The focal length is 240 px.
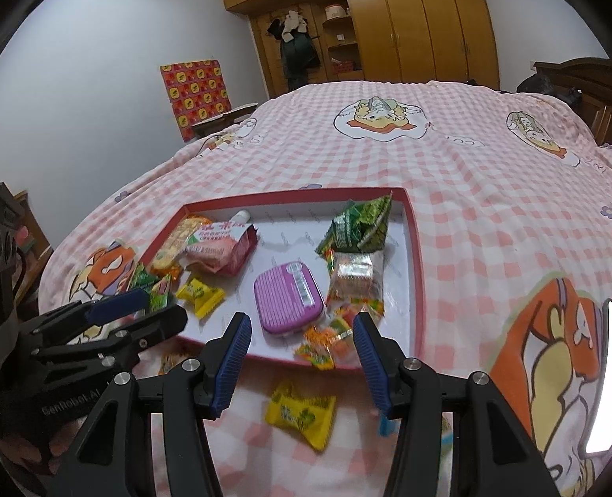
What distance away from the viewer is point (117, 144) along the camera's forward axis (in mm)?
1223

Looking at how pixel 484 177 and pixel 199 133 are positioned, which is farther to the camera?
pixel 199 133

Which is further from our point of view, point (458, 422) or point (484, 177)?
point (484, 177)

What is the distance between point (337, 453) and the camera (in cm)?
10.4

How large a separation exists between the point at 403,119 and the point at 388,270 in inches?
22.56

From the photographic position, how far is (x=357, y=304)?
0.15 metres

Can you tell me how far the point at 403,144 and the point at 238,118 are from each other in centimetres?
210.9

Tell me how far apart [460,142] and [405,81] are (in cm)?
237.8

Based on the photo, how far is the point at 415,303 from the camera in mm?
159

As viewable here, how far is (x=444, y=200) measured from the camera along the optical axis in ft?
0.80

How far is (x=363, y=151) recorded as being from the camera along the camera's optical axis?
423mm

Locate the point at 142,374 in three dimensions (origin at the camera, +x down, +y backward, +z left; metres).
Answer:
(0.115, -0.163, 0.150)

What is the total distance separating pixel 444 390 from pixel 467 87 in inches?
41.24

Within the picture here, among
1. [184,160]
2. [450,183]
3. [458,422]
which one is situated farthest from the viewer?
[184,160]

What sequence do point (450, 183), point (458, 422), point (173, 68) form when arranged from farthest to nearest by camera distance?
point (173, 68) > point (450, 183) > point (458, 422)

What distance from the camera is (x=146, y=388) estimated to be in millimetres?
60

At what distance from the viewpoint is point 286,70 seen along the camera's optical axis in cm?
270.5

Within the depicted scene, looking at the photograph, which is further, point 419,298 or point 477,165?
point 477,165

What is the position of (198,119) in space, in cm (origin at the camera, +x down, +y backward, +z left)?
(-124.8, -194.5, 103.1)

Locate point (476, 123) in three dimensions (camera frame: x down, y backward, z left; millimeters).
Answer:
(-360, -500, -488)

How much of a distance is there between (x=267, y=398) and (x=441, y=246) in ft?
0.63

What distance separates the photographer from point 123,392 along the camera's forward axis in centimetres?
5.1

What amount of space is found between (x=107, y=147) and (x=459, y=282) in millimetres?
1934
